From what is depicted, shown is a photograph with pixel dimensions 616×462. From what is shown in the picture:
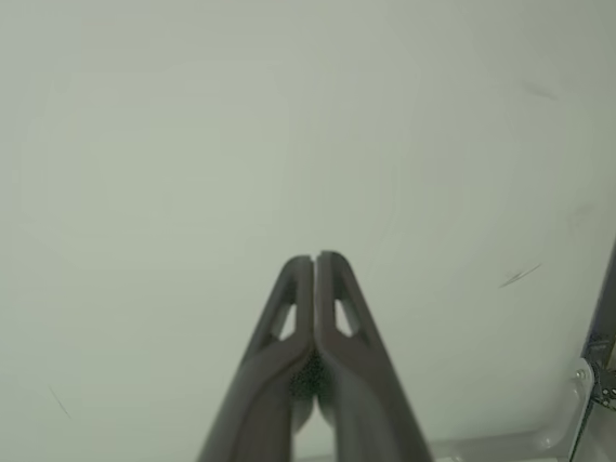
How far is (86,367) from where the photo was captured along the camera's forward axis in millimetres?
590

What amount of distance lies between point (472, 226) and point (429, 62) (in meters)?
0.182

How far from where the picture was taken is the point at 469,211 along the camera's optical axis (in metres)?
0.608

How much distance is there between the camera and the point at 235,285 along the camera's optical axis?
0.597 meters

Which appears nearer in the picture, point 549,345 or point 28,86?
point 28,86

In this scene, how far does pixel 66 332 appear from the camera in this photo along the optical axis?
1.880 feet

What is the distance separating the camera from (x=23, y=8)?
0.482 meters

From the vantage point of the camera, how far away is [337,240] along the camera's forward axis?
0.597 metres

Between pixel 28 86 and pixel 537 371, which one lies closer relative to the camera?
pixel 28 86

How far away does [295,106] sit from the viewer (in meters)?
0.554

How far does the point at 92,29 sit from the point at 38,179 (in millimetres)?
148

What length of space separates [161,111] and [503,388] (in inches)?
20.78

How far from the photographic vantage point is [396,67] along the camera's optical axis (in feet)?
1.823

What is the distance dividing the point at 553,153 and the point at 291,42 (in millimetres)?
303

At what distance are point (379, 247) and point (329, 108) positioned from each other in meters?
0.159

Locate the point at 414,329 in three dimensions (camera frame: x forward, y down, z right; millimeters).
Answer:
(641, 118, 128)

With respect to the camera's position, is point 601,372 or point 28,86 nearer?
point 28,86

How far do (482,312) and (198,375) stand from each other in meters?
0.349

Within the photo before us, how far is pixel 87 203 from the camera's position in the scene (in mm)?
540

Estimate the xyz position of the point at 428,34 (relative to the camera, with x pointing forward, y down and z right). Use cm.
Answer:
(55.1, -18.9, 11.6)

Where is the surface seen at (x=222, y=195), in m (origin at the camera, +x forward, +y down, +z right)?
(0.567, -0.037, -0.089)
